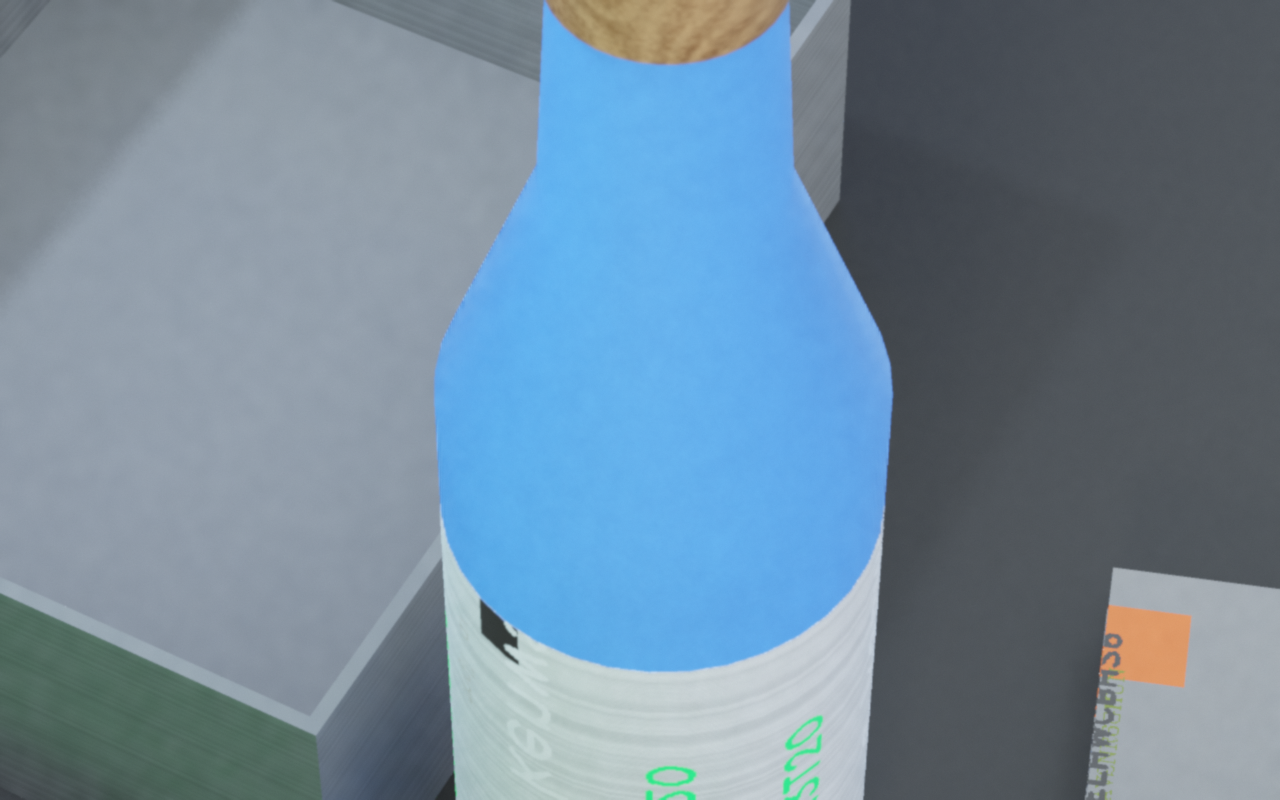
Q: What is the distance between the camera and the spot at (894, 525)?
A) 0.371 m
B) 0.722 m
A: B
Q: The spot at (1093, 194) — depth?
A) 0.352 m
B) 0.769 m
A: B
Q: Give me the depth of the spot at (53, 743).
A) 2.411 m
B) 0.352 m
C) 0.668 m
D) 1.269 m
A: C
Q: Estimate the distance between the camera and the spot at (1141, 700).
A) 0.320 m
B) 0.684 m
A: B
Q: Compute the depth of the spot at (165, 394) in camera coordinates.
A) 1.609 m
B) 3.519 m
C) 0.736 m
D) 0.336 m
A: C
Q: What's the as-the-crow-flies distance from the spot at (165, 394) to the spot at (894, 525)?
A) 0.127 m
B) 0.251 m
A: A
Q: what's the real distance the spot at (1093, 194) to the spot at (1141, 700)
A) 0.242 m
B) 0.120 m
A: B
